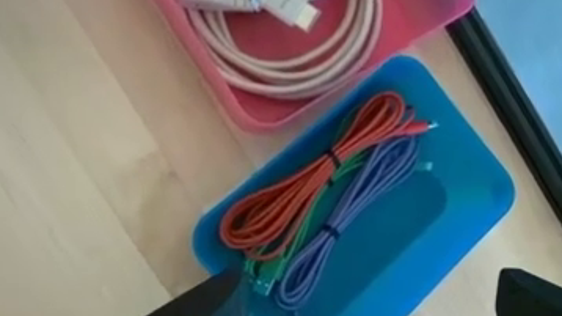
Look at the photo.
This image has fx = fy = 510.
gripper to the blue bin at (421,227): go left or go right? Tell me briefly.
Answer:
Confirmed: right.
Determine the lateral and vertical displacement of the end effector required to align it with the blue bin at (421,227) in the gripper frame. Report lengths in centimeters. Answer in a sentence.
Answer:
It's 5.8 centimetres to the right and 9.9 centimetres down.
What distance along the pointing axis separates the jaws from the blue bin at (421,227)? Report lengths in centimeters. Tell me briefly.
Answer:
About 26.5 centimetres, forward only.
